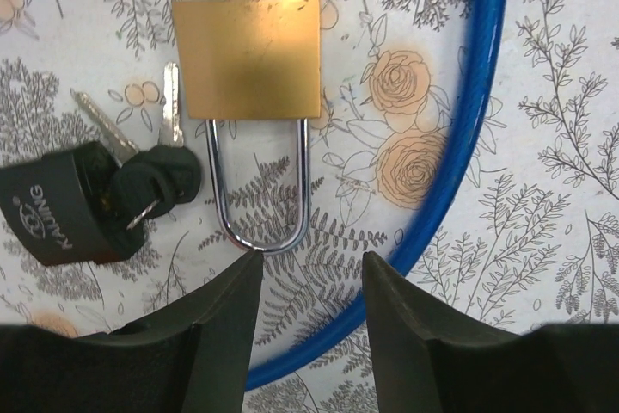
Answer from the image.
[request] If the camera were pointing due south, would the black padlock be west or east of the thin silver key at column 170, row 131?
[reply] east
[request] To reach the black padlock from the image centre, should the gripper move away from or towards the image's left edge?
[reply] towards
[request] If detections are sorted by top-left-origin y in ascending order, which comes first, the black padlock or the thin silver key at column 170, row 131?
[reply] the thin silver key
